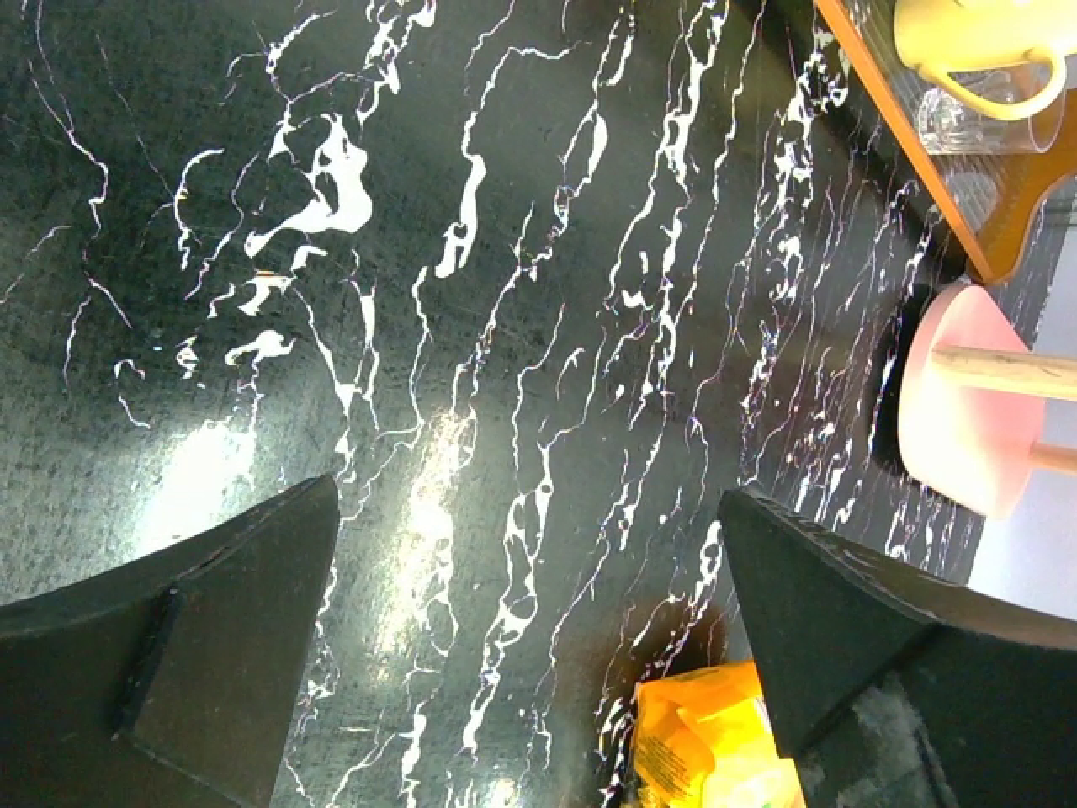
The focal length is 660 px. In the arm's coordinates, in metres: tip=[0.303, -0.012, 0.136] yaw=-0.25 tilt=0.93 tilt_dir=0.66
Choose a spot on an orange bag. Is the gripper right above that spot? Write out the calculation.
Orange bag: at (704, 753)
Spot straight below the gripper: (320, 411)
Offset right in the picture ~ 0.181 m
Offset up in the picture ~ -0.200 m
Picture right, in the arm's axes = (cos(yaw), sin(yaw)) = (cos(-0.25), sin(-0.25)) = (0.969, -0.247)
Picture up, in the arm's axes = (-sin(yaw), cos(yaw)) = (0.247, 0.969)
Move = offset right * picture right + offset up * picture up = 0.181 * (0.969, -0.247) + (-0.200) * (0.247, 0.969) = (0.126, -0.239) m
Goal = tip + move = (0.303, -0.012) + (0.126, -0.239) = (0.429, -0.251) m
Distance to move = sqrt(0.126**2 + (-0.239)**2) = 0.270 m
Lined up (within 0.02 m)? 0.270 >= 0.02, so no
